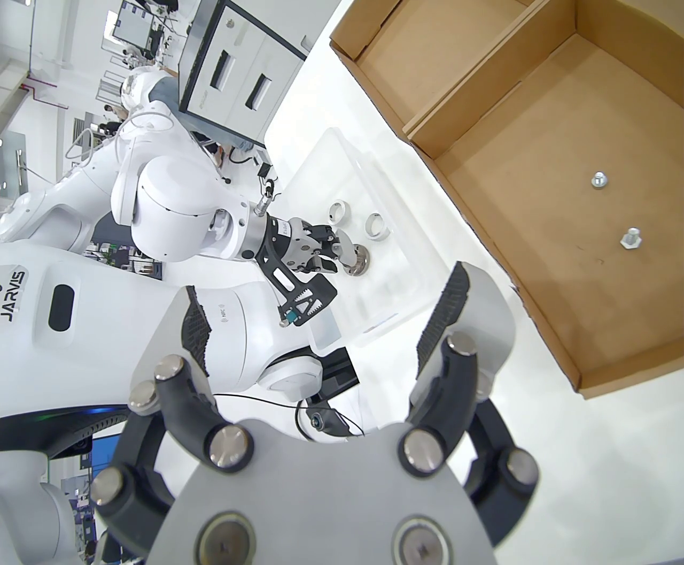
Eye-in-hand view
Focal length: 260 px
Prompt: Camera-to-spot at (449, 365) range, in mm?
Response: 68

Prompt: Could you work out the distance between the spot at (319, 216) and the spot at (111, 80), in mm?
Response: 6074

Prompt: Which object has the greater depth, the spot at (423, 296) or the spot at (573, 445)?
Response: spot at (423, 296)

Prompt: Camera-to-spot at (367, 189) range, in mm?
Response: 328

Prompt: I need to know if the spot at (160, 234) is closer than 500 mm to the camera. True or false?
Response: True

Prompt: How far is the spot at (319, 216) from where the picture was taken, in mm?
Response: 527

